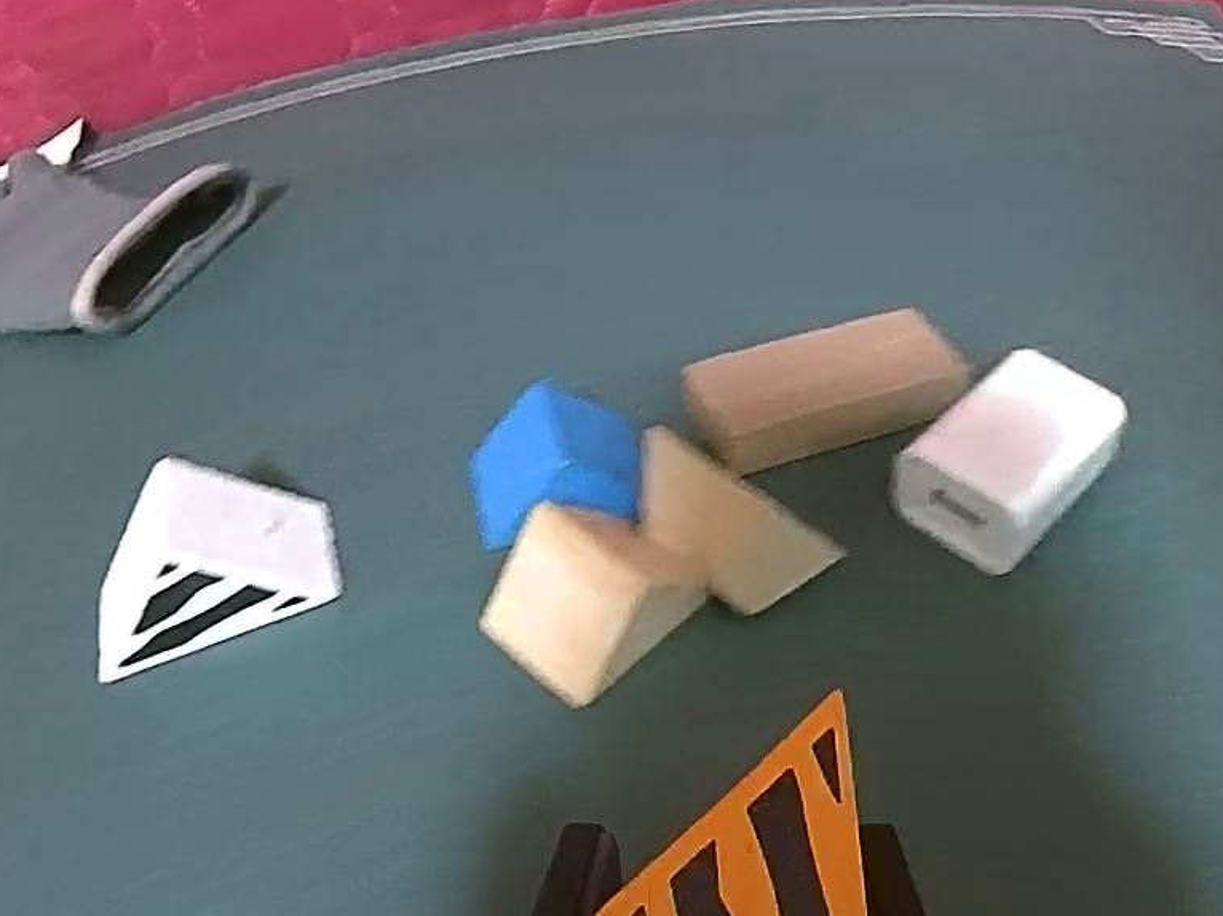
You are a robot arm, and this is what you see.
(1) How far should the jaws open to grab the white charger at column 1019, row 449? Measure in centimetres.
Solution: Just about 3.1 cm.
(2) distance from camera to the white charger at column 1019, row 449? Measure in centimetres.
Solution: I'd say 19.0 cm.
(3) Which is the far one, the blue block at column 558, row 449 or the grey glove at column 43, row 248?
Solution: The grey glove sits farther back.
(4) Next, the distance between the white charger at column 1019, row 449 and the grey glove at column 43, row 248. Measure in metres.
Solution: 0.344 m
